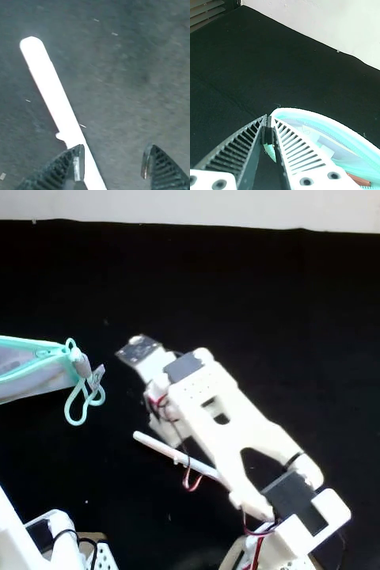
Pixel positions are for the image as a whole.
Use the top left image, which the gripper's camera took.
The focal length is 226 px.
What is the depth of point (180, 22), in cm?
13.9
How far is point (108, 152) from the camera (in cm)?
18.2
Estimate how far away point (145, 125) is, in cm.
17.1
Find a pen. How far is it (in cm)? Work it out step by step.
Location: (59, 107)
Opposite edges: (57, 127), (76, 119)
Span in the image = √((76 - 57)² + (127 - 119)²) = 21 px
Physical span ≈ 1.6 cm
Depth = focal length × physical span / span in the image = 226 × 1.6 / 21 = 17.2 cm
